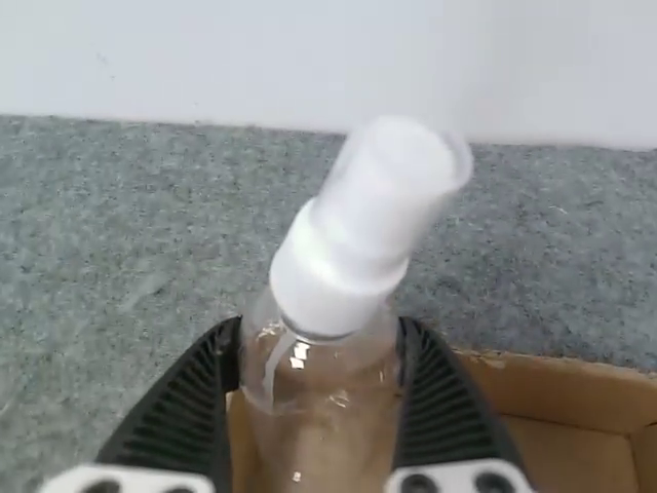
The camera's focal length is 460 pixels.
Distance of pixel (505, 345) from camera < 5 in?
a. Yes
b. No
b.
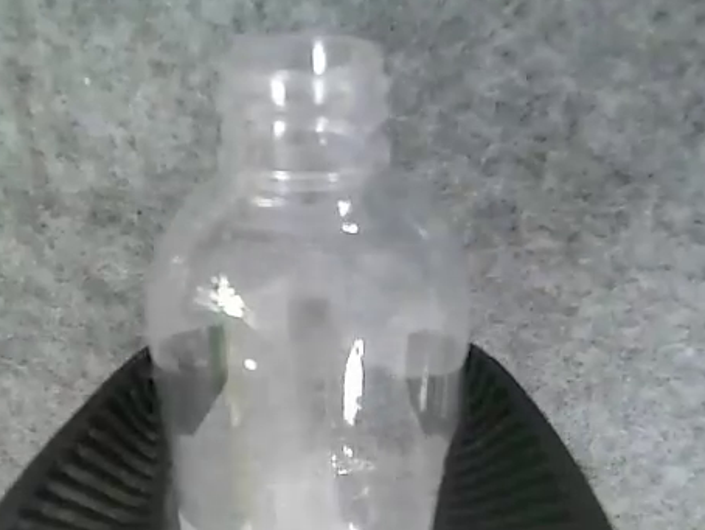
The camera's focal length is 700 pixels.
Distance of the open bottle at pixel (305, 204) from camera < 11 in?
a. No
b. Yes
b.
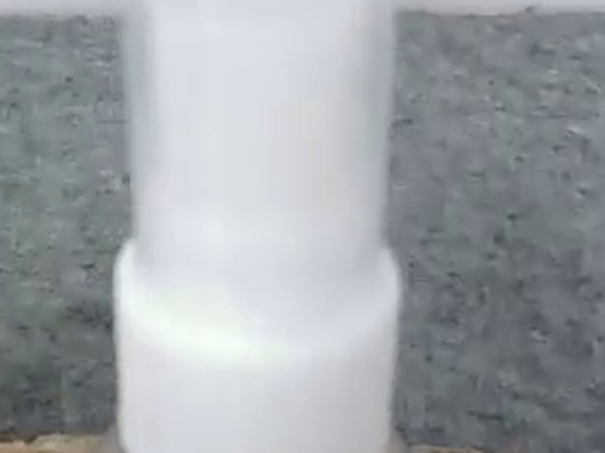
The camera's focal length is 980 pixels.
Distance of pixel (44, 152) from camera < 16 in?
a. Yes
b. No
a.
